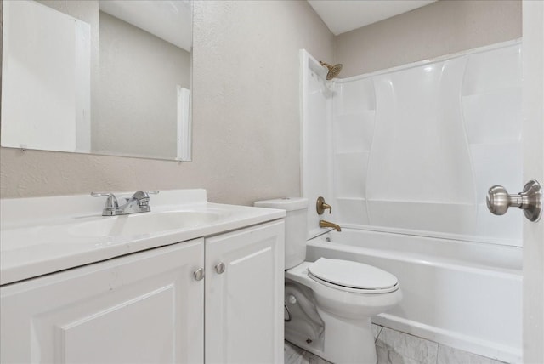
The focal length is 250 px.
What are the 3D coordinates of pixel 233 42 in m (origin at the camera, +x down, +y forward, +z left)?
(-0.79, 1.43, 0.22)

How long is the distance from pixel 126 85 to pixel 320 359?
163 centimetres

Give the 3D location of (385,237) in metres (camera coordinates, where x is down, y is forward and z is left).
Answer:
(0.50, 2.29, -1.02)

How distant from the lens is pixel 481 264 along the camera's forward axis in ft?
6.17

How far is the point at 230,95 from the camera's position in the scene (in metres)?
1.41

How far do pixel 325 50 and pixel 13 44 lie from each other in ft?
7.52

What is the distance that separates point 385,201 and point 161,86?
80.7 inches

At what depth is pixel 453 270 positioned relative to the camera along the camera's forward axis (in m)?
1.48

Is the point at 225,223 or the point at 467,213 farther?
the point at 467,213

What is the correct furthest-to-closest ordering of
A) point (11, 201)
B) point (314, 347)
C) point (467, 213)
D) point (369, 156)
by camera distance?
point (369, 156)
point (467, 213)
point (314, 347)
point (11, 201)

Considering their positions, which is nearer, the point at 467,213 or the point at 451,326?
the point at 451,326

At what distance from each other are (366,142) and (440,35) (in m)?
1.04

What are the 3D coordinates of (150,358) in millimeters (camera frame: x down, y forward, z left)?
(381, 550, 262)

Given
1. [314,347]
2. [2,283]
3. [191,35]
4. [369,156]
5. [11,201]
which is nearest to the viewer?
[2,283]

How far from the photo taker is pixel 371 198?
2414mm

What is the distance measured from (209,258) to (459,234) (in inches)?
84.4

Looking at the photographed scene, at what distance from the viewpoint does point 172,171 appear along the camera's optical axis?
1142 millimetres

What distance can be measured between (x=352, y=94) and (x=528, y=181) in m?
2.32

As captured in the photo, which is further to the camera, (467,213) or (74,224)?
(467,213)

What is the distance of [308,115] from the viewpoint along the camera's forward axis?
220 cm

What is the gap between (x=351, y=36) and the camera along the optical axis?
2.57m

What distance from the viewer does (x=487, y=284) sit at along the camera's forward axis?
1.41 meters

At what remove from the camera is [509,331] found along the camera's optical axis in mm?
1346
